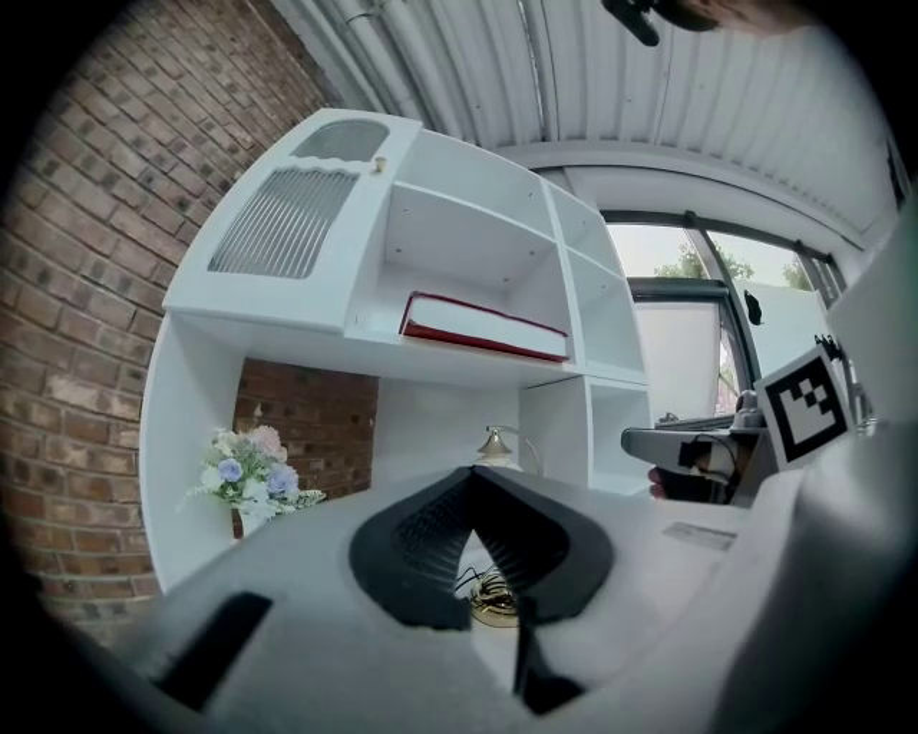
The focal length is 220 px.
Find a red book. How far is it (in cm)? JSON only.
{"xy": [482, 326], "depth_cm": 29.6}
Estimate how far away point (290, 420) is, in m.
0.56
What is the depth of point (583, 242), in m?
0.72
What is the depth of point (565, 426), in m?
0.40
